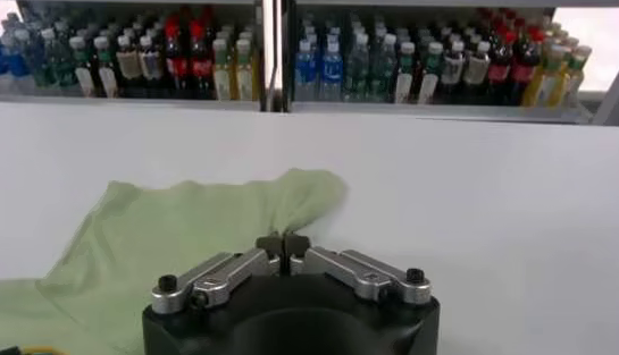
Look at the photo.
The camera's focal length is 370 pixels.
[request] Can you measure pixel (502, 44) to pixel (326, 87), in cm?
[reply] Measured in 3D, the distance from pixel (502, 44) to pixel (326, 87) is 50.6 cm.
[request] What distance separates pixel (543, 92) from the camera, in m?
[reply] The distance between the lens and pixel (543, 92) is 1.103 m.
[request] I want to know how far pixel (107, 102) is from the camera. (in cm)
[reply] The z-distance from the camera to pixel (107, 102) is 111.7 cm.
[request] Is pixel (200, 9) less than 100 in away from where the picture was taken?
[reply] yes
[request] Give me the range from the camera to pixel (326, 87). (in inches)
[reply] The estimated depth of pixel (326, 87) from the camera is 44.7 in.
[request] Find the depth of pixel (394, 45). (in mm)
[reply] From the viewpoint of this photo, pixel (394, 45) is 1122 mm away.
